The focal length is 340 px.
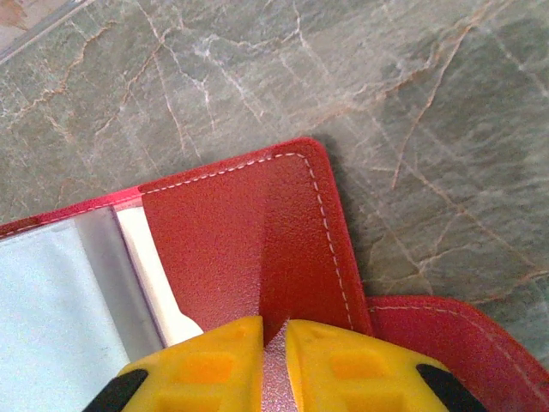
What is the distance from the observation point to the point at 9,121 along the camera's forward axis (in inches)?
4.69

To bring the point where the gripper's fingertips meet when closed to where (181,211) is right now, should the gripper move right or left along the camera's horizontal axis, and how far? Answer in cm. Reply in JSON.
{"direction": "left", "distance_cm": 2.7}

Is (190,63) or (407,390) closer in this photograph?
(407,390)

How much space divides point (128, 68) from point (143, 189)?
33mm

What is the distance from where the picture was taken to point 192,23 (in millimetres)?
79

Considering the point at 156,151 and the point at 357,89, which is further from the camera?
the point at 156,151

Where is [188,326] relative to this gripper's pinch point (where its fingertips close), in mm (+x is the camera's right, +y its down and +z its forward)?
(-28, 3, 11)

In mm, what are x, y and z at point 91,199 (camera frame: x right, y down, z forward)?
(-59, -1, 106)

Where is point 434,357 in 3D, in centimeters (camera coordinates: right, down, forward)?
(3.6, 3.5, 7.6)

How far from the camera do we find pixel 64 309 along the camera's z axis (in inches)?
4.25

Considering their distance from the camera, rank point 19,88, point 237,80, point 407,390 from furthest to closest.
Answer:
1. point 19,88
2. point 237,80
3. point 407,390

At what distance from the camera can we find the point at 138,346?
10.7 centimetres

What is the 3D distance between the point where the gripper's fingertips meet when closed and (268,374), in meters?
0.014

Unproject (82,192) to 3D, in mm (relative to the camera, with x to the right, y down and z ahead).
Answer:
(-67, -4, 114)

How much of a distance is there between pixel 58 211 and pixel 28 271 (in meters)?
0.021

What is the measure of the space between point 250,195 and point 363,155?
2.8cm

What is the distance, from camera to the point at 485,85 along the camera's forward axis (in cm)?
6.0

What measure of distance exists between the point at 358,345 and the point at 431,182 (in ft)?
0.124

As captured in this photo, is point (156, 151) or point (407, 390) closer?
point (407, 390)

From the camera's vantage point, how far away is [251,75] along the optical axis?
7.7cm

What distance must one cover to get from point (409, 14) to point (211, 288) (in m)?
0.081

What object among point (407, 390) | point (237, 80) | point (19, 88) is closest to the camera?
point (407, 390)

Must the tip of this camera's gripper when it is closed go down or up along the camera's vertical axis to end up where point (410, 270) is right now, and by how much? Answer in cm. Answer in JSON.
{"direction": "up", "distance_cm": 2.0}

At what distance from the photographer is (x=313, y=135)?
0.248 feet

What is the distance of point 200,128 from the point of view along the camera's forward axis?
87 millimetres

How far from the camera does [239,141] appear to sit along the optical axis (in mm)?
84
